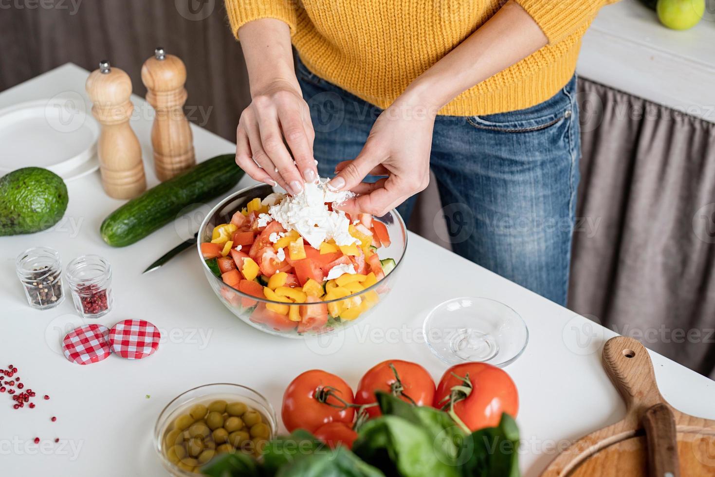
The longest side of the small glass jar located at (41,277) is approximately 7 cm.
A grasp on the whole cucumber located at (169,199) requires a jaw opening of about 4 cm.
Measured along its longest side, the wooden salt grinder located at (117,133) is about 18 cm.
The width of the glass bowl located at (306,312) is 20 cm.
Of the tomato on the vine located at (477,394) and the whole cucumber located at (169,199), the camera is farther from the whole cucumber.
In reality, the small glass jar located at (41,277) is 5 cm wide.
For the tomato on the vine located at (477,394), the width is 8 cm.
